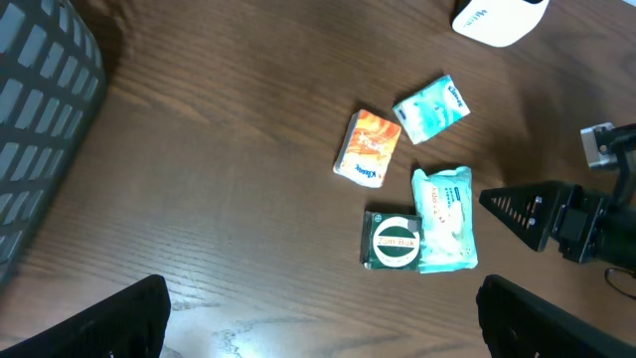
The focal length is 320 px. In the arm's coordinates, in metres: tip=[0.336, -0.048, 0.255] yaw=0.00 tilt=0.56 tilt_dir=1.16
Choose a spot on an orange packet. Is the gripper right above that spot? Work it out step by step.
Orange packet: at (372, 135)
Where the gripper would land: (260, 223)
Error right in the picture ~ 0.116 m
Error up in the picture ~ 0.096 m
Picture right, in the arm's axes = (cos(yaw), sin(yaw)) = (cos(0.00), sin(0.00)) = (1.000, 0.000)
Picture up, in the arm's axes = (-sin(yaw), cos(yaw)) = (0.000, 1.000)
Move = error right * picture right + error up * picture up = 0.116 * (1.000, 0.000) + 0.096 * (0.000, 1.000) = (0.116, 0.096) m
New position = tip + move = (0.336, -0.048) + (0.116, 0.096) = (0.452, 0.048) m
Distance to move = sqrt(0.116**2 + 0.096**2) = 0.151 m
Lined up (within 0.02 m)? 0.151 >= 0.02, so no
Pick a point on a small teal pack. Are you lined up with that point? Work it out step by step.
Small teal pack: at (433, 108)
Where the gripper would land: (260, 223)
Error right in the picture ~ 0.191 m
Error up in the picture ~ 0.130 m
Picture right, in the arm's axes = (cos(yaw), sin(yaw)) = (cos(0.00), sin(0.00)) = (1.000, 0.000)
Picture up, in the arm's axes = (-sin(yaw), cos(yaw)) = (0.000, 1.000)
Move = error right * picture right + error up * picture up = 0.191 * (1.000, 0.000) + 0.130 * (0.000, 1.000) = (0.191, 0.130) m
New position = tip + move = (0.336, -0.048) + (0.191, 0.130) = (0.527, 0.082) m
Distance to move = sqrt(0.191**2 + 0.130**2) = 0.231 m
Lined up (within 0.02 m)? 0.231 >= 0.02, so no
